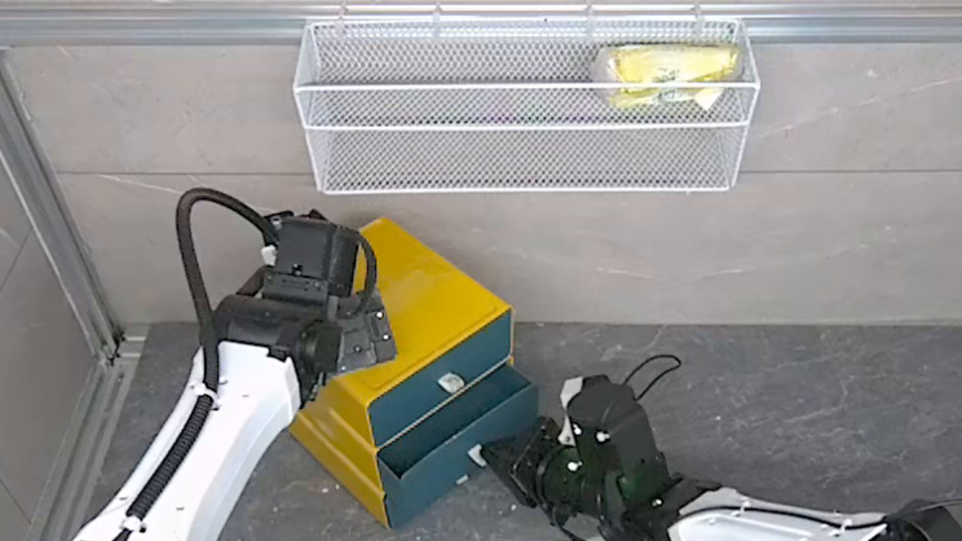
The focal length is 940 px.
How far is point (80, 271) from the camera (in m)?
1.167
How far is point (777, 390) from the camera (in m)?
1.175
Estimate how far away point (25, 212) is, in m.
1.085
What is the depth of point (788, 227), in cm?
114.6
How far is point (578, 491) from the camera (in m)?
0.842
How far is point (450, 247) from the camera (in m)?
1.176
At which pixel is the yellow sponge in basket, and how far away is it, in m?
(643, 75), 0.865 m
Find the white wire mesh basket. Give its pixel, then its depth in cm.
(594, 105), 91.2 cm
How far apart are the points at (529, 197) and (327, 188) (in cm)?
25.5
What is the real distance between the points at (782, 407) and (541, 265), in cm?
34.8
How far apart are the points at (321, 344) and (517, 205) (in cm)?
52.6
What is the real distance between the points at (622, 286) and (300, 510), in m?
0.494
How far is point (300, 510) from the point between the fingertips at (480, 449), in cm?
23.9
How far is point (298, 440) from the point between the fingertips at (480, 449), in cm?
25.8
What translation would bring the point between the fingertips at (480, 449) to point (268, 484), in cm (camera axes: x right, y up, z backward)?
-24.7, -4.5, -11.4
